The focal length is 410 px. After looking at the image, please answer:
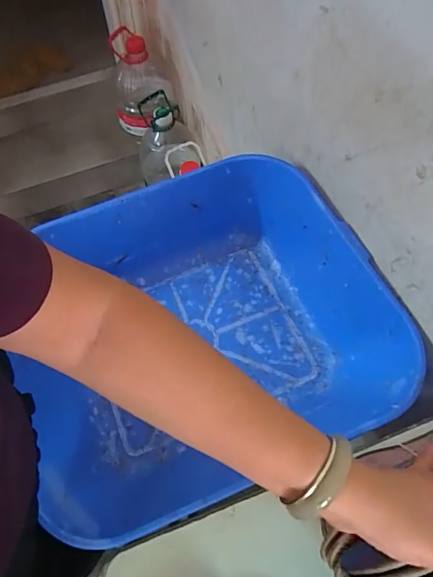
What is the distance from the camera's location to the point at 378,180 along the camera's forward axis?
1.960 feet

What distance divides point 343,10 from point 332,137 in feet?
0.58

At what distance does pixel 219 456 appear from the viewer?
335mm

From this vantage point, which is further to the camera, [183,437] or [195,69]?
[195,69]

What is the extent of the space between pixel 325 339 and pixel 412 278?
0.21 metres

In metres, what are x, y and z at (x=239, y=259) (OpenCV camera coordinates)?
(0.047, -0.063, 0.875)

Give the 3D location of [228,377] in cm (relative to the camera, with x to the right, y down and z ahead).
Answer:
(0.8, 6.7, 32.2)

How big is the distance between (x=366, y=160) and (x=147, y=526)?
56.9cm

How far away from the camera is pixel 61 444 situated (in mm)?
632

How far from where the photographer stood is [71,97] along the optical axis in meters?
1.58

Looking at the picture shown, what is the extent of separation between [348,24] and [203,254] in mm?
486

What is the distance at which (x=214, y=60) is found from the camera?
1.04 metres

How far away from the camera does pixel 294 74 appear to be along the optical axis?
2.283ft

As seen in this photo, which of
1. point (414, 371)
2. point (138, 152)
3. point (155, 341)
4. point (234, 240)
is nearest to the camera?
point (155, 341)

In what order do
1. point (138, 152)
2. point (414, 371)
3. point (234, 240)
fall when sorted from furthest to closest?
point (138, 152)
point (234, 240)
point (414, 371)

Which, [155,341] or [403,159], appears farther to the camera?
[403,159]

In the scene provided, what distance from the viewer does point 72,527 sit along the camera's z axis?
52.9 centimetres

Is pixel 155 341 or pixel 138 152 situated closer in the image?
pixel 155 341

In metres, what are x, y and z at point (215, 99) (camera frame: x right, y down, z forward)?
(-0.004, -0.547, 1.148)

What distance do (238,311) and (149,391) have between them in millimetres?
525

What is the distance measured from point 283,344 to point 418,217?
1.116 ft

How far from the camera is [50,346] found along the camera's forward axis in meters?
0.30

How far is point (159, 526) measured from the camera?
52.1 centimetres
